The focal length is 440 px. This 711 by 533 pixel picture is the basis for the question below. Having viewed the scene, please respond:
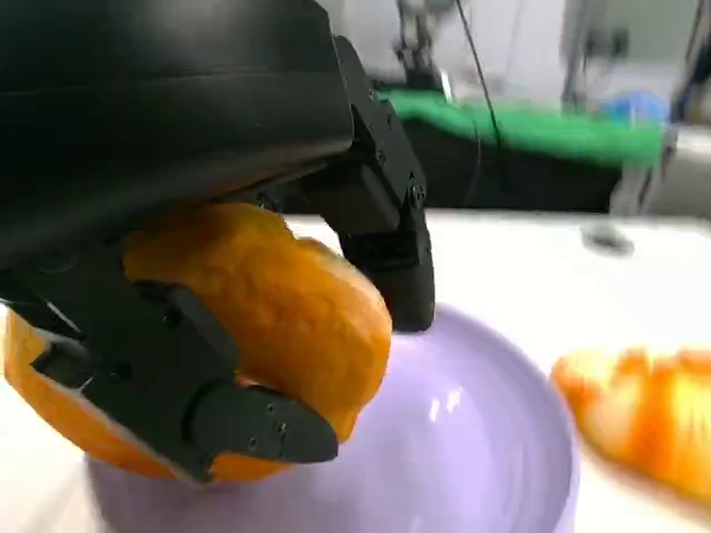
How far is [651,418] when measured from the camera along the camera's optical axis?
0.186 m

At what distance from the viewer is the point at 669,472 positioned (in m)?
0.180

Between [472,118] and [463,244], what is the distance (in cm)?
42.1

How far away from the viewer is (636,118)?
41.66 inches

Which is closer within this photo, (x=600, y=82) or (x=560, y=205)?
(x=560, y=205)

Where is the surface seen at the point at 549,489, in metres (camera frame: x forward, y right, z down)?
(0.163, 0.071, 0.083)

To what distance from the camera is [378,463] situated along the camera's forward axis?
0.184 m

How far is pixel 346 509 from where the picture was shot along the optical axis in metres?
0.164

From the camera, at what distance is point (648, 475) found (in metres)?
0.185

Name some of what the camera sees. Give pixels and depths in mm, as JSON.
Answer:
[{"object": "bread", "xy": [300, 322], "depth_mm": 108}]

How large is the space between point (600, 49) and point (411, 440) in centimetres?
146.2

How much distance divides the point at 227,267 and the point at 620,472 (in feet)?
0.634

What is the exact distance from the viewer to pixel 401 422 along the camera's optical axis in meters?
0.205

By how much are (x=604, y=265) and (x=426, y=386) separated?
10.81 inches

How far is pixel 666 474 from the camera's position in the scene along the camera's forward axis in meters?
0.181

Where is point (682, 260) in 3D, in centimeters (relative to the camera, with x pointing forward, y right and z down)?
(43.8, 32.5, -0.8)

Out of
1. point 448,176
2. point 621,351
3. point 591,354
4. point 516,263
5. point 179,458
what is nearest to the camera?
point 179,458

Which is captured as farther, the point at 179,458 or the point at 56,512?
the point at 56,512
